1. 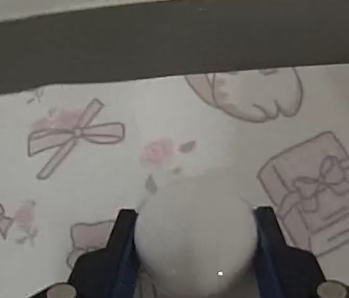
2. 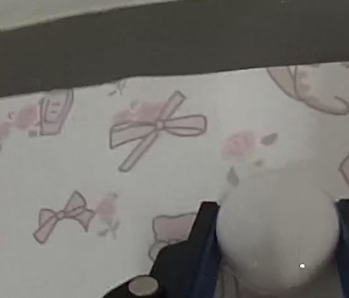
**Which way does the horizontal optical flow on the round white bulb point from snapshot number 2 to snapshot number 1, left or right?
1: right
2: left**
2: left

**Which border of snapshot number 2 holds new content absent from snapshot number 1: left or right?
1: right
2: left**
2: left

